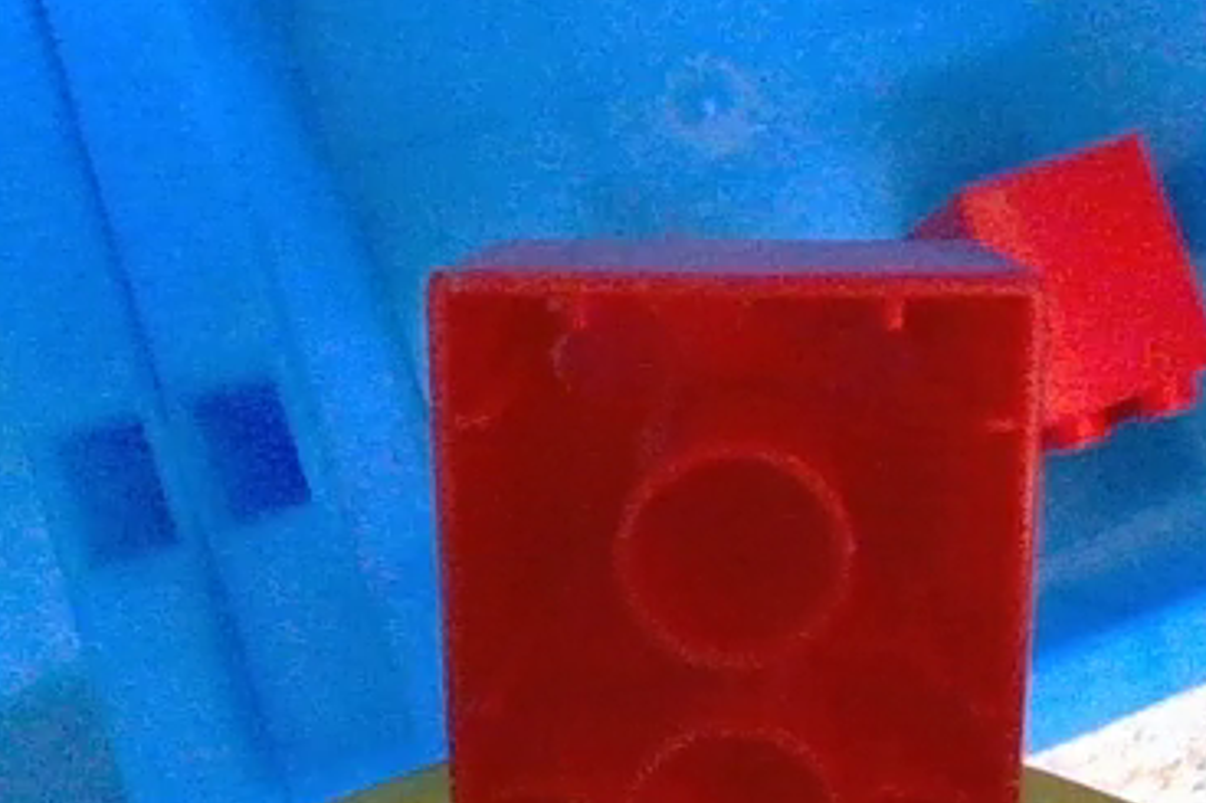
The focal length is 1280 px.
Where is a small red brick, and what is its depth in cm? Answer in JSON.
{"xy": [1086, 286], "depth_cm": 19.4}
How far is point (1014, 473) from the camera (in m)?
0.07
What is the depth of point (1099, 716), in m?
0.17
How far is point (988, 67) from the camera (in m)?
0.23
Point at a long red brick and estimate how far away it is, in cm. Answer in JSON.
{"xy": [739, 699], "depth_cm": 6.6}
